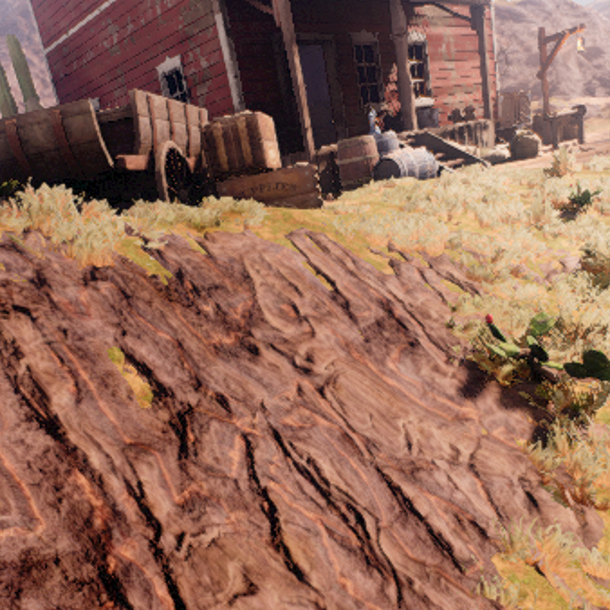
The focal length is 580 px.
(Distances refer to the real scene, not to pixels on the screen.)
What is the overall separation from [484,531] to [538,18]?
37379 millimetres

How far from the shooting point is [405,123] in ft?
40.9

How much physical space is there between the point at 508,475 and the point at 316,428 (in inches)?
48.2

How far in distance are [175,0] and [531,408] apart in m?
11.4

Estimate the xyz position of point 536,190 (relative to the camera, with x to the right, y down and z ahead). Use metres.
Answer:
(2.89, -1.39, 7.38)

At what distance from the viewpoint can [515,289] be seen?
5.15 m

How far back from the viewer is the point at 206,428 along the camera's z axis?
8.38 ft

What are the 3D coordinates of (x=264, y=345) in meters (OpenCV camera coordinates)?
(-0.24, 0.26, 3.45)

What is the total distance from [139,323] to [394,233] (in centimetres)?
316

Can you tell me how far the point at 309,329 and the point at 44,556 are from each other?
2.25 metres

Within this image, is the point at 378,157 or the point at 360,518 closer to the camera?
the point at 360,518

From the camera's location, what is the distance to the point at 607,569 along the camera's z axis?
8.94ft

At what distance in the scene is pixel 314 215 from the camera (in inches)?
216

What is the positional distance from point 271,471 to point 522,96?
19791 mm

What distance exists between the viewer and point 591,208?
6.97 metres

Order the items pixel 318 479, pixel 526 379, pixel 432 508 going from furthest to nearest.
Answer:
1. pixel 526 379
2. pixel 432 508
3. pixel 318 479

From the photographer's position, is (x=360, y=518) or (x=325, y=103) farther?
(x=325, y=103)

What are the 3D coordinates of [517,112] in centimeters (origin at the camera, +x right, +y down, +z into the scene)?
(682, -608, 1928)

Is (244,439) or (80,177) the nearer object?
(244,439)

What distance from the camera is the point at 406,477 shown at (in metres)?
2.93

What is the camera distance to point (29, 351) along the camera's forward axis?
2.31 metres

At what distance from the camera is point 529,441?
3582 millimetres

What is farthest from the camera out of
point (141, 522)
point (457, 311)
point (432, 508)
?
point (457, 311)
